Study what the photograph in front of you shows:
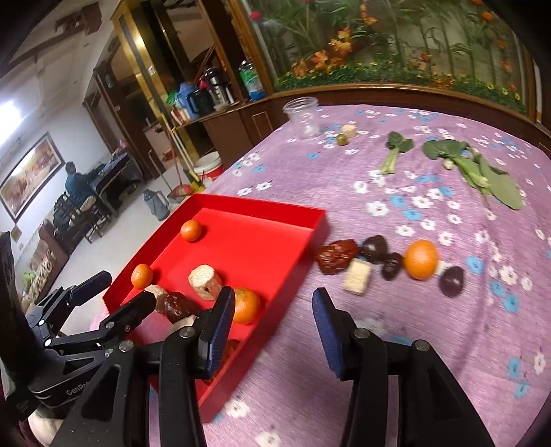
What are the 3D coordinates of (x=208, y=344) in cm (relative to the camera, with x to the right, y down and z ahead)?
(-2.4, 4.1, 7.1)

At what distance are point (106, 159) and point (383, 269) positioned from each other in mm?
5205

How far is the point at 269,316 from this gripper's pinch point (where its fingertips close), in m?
0.04

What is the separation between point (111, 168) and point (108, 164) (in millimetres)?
271

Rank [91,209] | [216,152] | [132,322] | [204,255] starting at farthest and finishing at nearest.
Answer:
[91,209] → [216,152] → [204,255] → [132,322]

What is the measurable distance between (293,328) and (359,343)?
0.11 m

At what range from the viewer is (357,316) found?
0.523 feet

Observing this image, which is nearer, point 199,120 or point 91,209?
point 199,120

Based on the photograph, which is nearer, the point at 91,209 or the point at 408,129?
the point at 408,129

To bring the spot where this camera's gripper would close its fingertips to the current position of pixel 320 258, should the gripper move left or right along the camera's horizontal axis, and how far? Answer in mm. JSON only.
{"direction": "right", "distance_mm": 43}

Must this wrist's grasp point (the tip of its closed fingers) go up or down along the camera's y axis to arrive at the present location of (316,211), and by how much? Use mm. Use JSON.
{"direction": "up", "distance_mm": 64}

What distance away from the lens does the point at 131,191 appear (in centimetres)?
329.6

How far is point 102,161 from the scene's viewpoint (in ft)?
10.75

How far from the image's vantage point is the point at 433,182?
226mm

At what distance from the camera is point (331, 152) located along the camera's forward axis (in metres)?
0.36

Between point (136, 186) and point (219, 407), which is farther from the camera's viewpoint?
point (136, 186)

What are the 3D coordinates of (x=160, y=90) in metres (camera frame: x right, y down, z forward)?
(-1.073, -1.414, 1.448)

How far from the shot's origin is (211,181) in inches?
73.73

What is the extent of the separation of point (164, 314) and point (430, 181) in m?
0.39

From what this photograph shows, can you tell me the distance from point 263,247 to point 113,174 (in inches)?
145.21

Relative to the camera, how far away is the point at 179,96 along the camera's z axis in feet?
4.37

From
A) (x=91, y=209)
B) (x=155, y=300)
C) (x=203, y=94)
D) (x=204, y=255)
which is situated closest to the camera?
(x=155, y=300)

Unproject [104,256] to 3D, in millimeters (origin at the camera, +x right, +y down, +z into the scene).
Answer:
(-2119, 239, 2049)

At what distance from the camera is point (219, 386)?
12.6 centimetres

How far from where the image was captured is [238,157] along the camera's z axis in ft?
5.34

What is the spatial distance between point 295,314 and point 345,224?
0.12 m

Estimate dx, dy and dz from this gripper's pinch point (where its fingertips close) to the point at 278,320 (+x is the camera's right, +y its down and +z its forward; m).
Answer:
(0.004, 0.035, 0.044)
